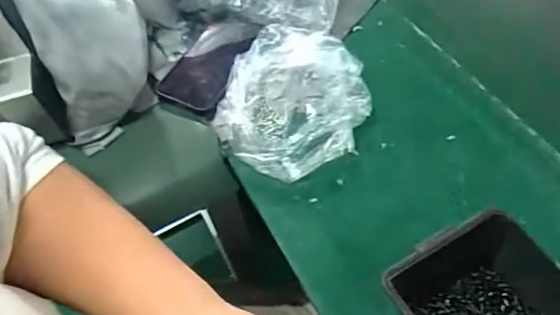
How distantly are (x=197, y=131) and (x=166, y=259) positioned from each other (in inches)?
7.02

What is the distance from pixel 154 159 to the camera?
492 mm

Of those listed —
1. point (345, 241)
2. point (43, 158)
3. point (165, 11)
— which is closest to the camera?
point (43, 158)

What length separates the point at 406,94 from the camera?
52.5 centimetres

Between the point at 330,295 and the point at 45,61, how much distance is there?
1.175ft

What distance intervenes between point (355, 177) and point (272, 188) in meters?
0.08

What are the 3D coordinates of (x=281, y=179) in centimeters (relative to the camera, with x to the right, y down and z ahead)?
(0.1, 2.2, 45.7)

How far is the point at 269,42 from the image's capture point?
0.52m

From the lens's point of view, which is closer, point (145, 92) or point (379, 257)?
point (379, 257)

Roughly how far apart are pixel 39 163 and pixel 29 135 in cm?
3.8

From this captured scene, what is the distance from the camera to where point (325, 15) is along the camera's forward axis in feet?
1.89

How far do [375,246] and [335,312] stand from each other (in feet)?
0.23

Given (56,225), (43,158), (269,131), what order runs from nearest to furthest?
(56,225) → (43,158) → (269,131)

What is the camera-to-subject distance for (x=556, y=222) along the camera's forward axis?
40.7 centimetres

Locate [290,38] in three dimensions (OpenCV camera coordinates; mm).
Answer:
(12, -133, 509)

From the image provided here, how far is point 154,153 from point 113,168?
0.150 feet

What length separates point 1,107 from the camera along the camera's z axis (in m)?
0.43

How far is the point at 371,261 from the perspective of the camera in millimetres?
407

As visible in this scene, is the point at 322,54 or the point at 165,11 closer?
the point at 322,54

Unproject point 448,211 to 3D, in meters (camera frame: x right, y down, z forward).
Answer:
(0.154, 0.049, 0.417)

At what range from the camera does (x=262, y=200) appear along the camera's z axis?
45.4 centimetres

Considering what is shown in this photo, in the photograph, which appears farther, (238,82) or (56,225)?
(238,82)

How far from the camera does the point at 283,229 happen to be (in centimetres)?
43.9
